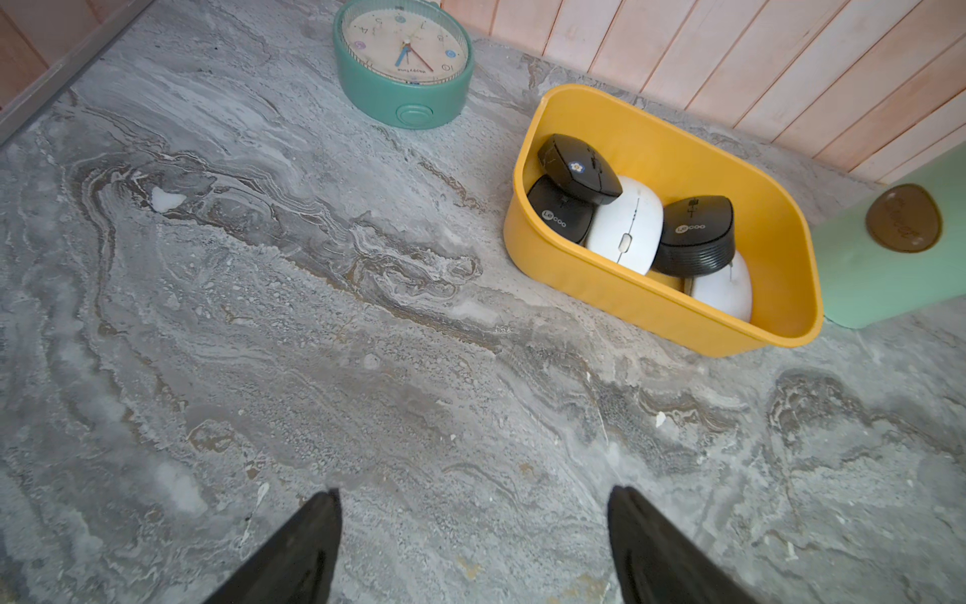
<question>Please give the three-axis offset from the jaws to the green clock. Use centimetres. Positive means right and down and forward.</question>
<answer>(-6.2, -14.6, +30.5)</answer>
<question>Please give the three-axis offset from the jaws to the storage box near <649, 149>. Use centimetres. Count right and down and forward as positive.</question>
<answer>(+15.7, -7.0, +26.9)</answer>
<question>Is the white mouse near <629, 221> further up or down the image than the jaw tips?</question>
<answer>up</answer>
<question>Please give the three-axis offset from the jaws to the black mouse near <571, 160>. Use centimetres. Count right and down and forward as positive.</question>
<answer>(+7.3, -6.7, +21.2)</answer>
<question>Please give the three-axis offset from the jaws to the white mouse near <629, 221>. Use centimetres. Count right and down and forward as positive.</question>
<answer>(+12.6, -2.3, +21.4)</answer>
